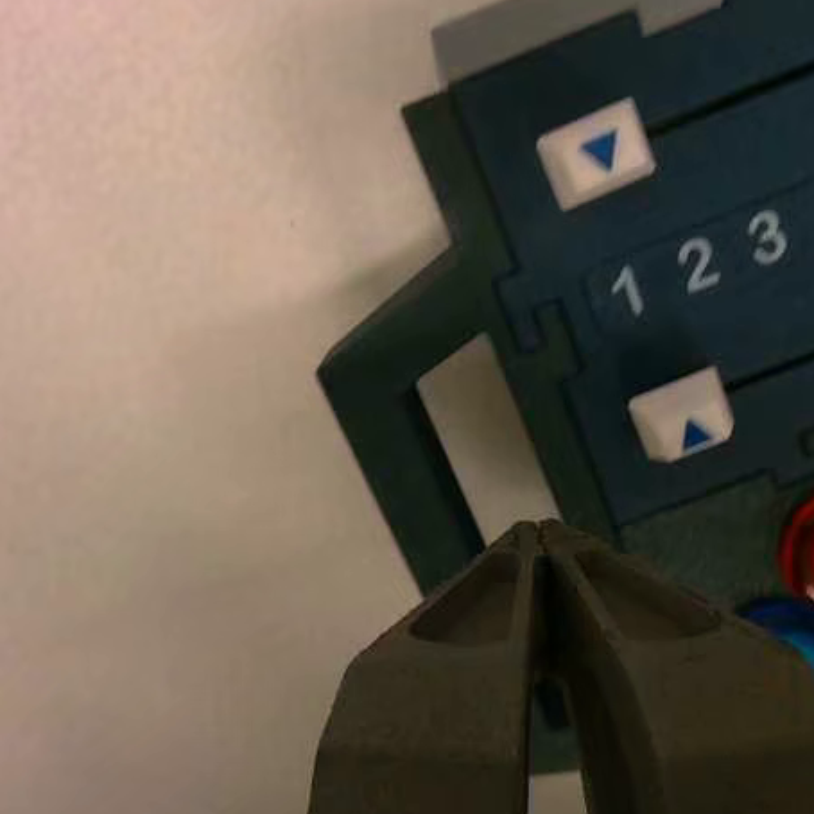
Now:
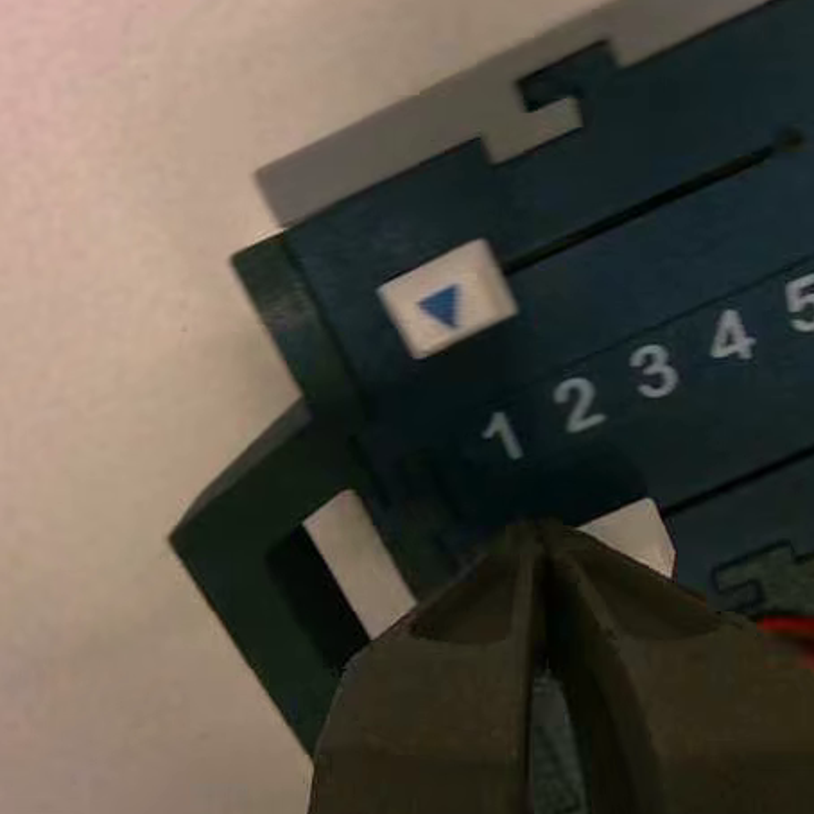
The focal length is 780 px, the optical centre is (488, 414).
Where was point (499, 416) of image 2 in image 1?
[626, 271]
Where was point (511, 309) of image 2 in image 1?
[650, 168]
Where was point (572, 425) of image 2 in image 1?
[691, 285]
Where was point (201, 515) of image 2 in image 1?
[344, 355]
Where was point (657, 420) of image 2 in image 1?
[766, 285]
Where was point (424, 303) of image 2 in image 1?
[585, 146]
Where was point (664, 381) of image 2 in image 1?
[775, 247]
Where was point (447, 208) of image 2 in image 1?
[599, 73]
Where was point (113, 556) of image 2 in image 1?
[206, 442]
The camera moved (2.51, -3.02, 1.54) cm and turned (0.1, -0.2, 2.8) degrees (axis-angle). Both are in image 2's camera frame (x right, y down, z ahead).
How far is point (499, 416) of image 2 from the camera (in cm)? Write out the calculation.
Same point in image 1: (626, 271)
Lens distortion: small
Without the rotation = (626, 271) rotated by (-0.1, 0.2, -2.8) degrees = (622, 266)
Parallax in y = 266 - 416 = -150 px
Pixels from centre = 266 - 414 = -148 px
Depth = (focal length × move down - pixels from centre × move ahead) / parallax = (780 × (-3.02) - (-148) × 1.54) / (-150) = (-2355.6 - (-227.92)) / (-150) = -2127.68 / (-150) = 14.2 cm
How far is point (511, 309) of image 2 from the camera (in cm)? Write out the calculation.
Same point in image 1: (650, 168)
Lens distortion: small
Without the rotation = (650, 168) rotated by (-0.1, 0.2, -2.8) degrees = (641, 162)
Parallax in y = 162 - 309 = -147 px
Pixels from centre = 162 - 414 = -252 px
Depth = (focal length × move down - pixels from centre × move ahead) / parallax = (780 × (-3.02) - (-252) × 1.54) / (-147) = (-2355.6 - (-388.08)) / (-147) = -1967.52 / (-147) = 13.4 cm
